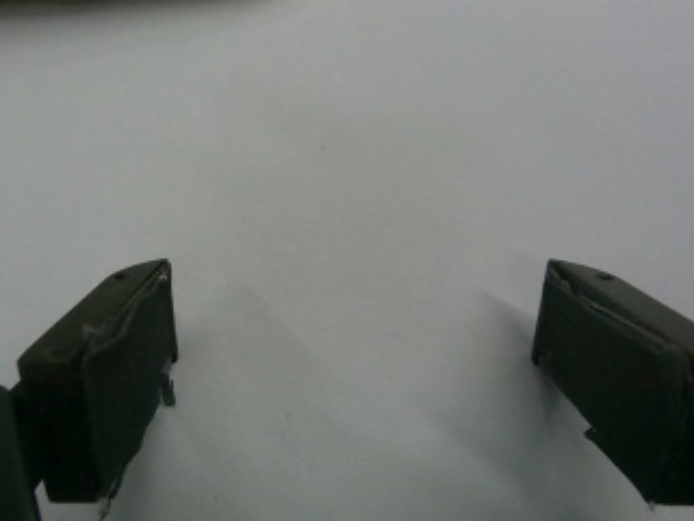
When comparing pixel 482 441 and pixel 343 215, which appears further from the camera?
pixel 343 215

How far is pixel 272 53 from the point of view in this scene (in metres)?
0.148

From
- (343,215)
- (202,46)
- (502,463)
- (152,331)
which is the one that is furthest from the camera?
(202,46)

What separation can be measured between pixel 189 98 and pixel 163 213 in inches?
1.61

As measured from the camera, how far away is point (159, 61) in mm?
144

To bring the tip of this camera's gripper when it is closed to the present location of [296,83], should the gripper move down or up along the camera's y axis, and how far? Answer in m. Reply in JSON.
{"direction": "up", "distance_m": 0.060}

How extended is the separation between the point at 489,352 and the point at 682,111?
0.102 metres

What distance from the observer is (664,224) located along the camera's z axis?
12.7 cm

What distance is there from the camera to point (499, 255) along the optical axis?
0.119 metres

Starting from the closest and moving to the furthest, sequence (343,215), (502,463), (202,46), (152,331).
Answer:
(152,331), (502,463), (343,215), (202,46)

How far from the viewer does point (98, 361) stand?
5.8 cm

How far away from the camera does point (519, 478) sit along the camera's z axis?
96 millimetres

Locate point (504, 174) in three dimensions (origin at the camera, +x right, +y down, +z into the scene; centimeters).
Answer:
(4.2, -2.3, 13.1)

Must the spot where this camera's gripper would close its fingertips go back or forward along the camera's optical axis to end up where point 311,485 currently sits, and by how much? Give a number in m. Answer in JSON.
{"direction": "back", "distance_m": 0.021}

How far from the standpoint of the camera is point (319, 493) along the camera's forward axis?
9.2 centimetres

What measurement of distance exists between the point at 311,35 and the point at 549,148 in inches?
3.25

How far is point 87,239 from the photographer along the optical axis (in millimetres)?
113

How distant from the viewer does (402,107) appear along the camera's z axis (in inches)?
5.52

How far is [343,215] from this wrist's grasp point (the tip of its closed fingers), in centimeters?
2.0

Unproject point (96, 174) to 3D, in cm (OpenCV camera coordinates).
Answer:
(-6.7, -2.3, 12.2)

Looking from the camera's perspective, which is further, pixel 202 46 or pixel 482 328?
pixel 202 46

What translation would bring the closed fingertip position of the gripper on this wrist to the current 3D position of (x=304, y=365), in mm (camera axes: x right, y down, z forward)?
(-11, 17, -10)

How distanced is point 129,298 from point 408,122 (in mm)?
96

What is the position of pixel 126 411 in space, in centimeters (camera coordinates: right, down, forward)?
(-3.2, 2.2, 6.7)

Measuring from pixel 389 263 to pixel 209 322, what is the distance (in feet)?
0.147

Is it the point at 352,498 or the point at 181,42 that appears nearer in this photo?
the point at 352,498
